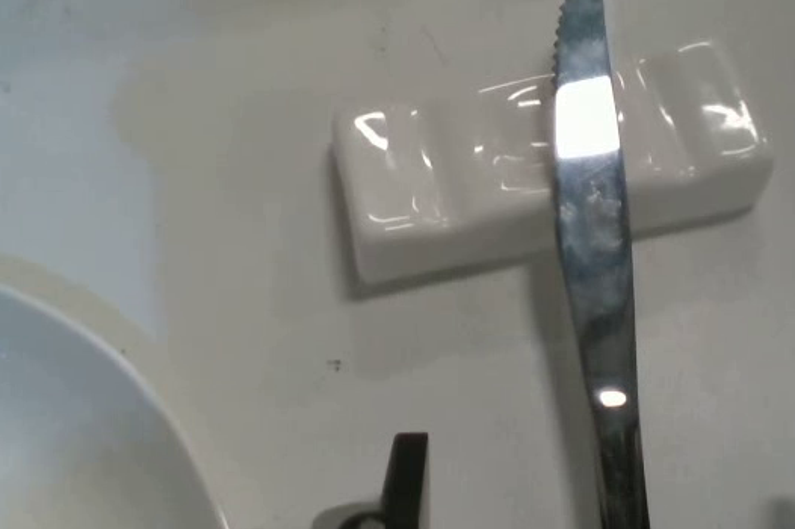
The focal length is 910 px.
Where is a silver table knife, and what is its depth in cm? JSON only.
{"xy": [590, 179], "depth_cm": 22.6}
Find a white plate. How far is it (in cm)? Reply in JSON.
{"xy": [92, 508], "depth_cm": 20.7}
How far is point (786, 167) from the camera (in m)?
0.251
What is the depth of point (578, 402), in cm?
22.7
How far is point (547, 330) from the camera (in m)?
0.234
